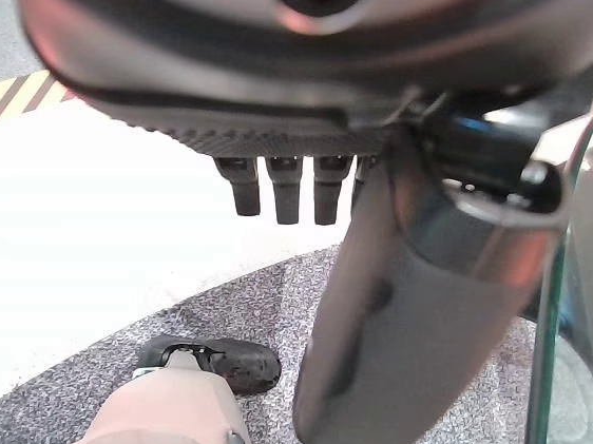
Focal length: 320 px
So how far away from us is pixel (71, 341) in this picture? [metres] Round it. Pixel (71, 341) sits about 0.46 metres away.
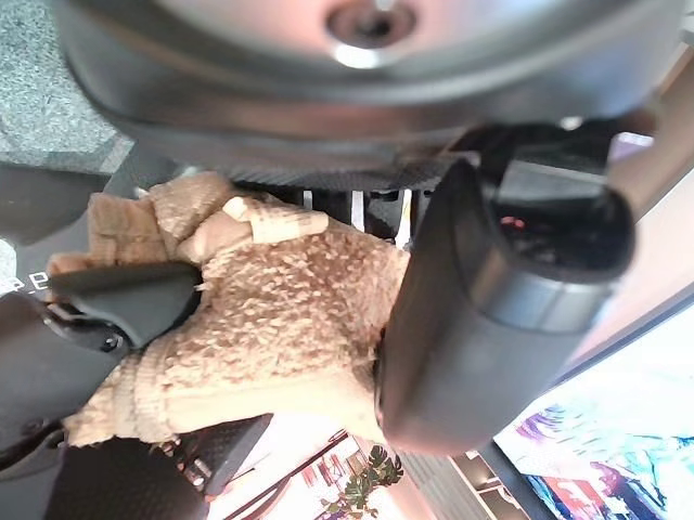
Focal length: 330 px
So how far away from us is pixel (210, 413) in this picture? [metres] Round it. Pixel (210, 413) sits about 0.10 metres away.
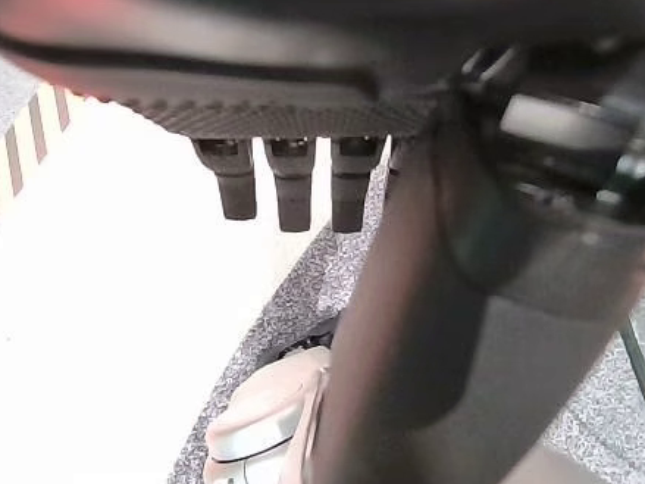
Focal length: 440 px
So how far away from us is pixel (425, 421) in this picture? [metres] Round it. Pixel (425, 421) sits about 0.06 metres away.
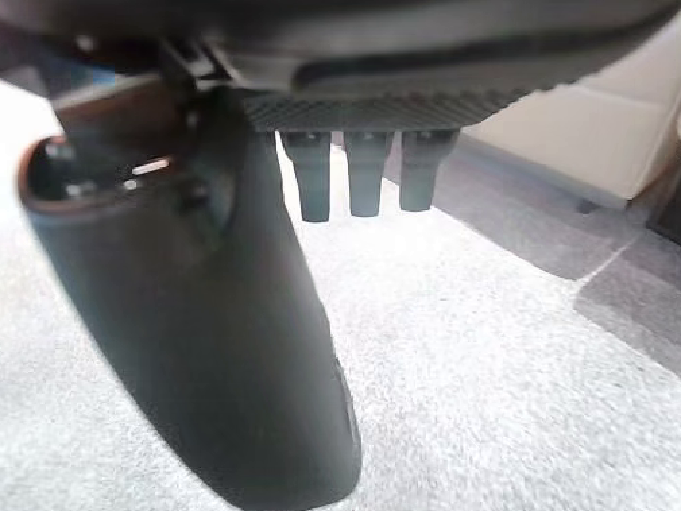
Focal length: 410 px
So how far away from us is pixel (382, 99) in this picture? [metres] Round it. Pixel (382, 99) sits about 0.07 metres away.
